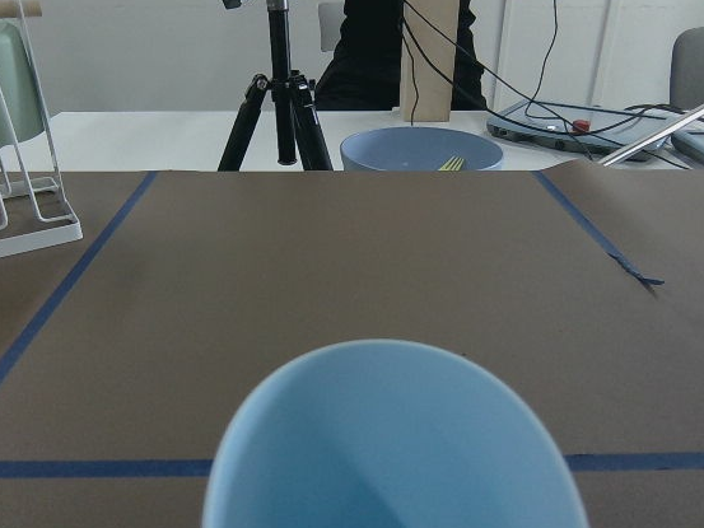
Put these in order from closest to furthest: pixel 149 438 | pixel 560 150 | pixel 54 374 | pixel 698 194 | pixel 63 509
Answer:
pixel 63 509 → pixel 149 438 → pixel 54 374 → pixel 698 194 → pixel 560 150

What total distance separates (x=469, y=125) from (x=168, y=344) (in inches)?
37.14

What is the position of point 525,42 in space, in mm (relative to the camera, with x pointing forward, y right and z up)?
(2460, 719, 921)

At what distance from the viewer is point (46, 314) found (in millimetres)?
375

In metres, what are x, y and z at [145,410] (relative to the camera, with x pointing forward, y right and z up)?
(0.301, -0.105, -0.075)

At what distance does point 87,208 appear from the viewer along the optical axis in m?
0.53

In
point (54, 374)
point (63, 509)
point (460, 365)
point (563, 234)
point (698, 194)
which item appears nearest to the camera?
point (460, 365)

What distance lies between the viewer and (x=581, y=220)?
517 mm

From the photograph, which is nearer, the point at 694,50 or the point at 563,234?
the point at 563,234

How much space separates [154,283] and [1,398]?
0.13 m

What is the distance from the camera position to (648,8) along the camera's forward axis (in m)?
2.41

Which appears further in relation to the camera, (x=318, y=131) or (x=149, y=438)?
(x=318, y=131)

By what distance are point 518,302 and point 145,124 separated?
966mm

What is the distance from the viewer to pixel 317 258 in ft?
1.47

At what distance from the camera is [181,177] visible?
595mm

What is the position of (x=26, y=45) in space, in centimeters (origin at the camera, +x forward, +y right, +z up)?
(44.9, -25.2, 16.9)

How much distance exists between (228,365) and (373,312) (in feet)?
0.33

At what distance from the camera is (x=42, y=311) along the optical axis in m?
0.38

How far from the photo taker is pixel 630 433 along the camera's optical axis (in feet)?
0.96

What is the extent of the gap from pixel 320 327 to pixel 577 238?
0.795 ft

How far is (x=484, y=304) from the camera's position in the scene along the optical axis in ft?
1.30

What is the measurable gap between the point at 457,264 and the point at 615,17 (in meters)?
2.43

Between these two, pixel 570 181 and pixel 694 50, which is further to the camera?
pixel 694 50
